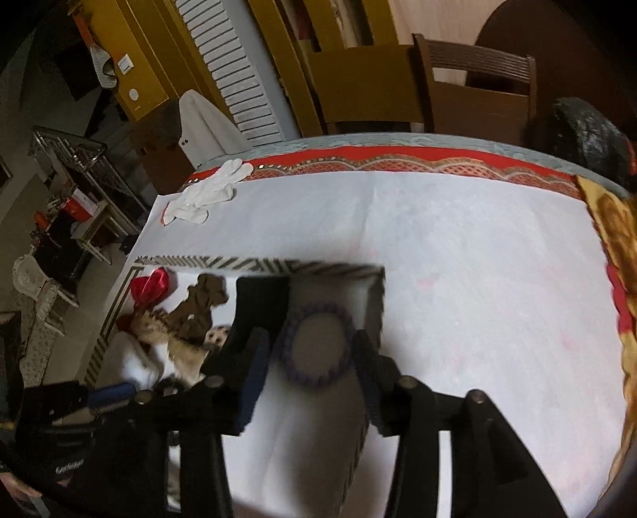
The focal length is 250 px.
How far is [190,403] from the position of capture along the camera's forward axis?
0.067m

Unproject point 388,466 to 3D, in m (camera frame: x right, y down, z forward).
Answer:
(0.057, 0.135, 0.124)

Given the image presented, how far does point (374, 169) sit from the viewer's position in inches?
11.80

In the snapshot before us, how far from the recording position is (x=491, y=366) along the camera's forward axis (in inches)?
5.43

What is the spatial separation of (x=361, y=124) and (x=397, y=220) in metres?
0.662

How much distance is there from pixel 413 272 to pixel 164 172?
1097 millimetres

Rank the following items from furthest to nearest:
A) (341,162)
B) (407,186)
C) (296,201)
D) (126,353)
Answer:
(341,162) > (296,201) > (407,186) > (126,353)

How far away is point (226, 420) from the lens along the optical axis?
2.70 inches

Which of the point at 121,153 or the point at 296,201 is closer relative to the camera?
the point at 296,201

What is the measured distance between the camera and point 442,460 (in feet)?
0.371

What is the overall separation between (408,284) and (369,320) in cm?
4.9

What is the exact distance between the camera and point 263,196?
333 millimetres

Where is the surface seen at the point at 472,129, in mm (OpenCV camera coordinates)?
(477, -415, 495)

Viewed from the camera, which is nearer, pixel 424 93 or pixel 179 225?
pixel 179 225

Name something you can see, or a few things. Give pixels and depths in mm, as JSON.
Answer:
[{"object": "white table cover", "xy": [478, 279], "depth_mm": 179}]

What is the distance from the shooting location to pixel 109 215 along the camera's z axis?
1862mm

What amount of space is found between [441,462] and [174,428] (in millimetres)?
169

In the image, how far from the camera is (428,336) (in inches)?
6.68
